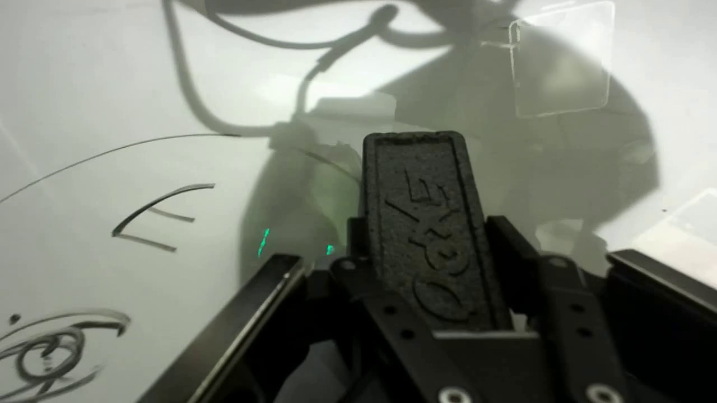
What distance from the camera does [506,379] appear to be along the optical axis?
3.29 inches

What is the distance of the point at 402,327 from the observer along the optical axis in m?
0.090

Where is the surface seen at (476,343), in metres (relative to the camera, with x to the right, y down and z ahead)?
(0.027, 0.032, 0.094)

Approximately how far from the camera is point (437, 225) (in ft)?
0.504

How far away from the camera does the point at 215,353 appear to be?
87 mm

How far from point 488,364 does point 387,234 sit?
69mm

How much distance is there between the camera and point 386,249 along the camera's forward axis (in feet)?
0.479

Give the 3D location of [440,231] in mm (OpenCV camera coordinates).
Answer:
(30, 11, 151)

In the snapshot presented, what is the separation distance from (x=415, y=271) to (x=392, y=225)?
0.068 ft

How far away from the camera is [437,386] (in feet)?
0.238

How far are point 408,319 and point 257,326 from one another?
0.116 ft

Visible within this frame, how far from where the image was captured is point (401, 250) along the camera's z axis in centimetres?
14.6

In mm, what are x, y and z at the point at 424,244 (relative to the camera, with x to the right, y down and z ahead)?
(24, 15, 148)

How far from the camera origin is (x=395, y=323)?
0.092 metres

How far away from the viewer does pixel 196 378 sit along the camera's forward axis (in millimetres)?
80

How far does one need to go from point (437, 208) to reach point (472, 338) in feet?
0.229
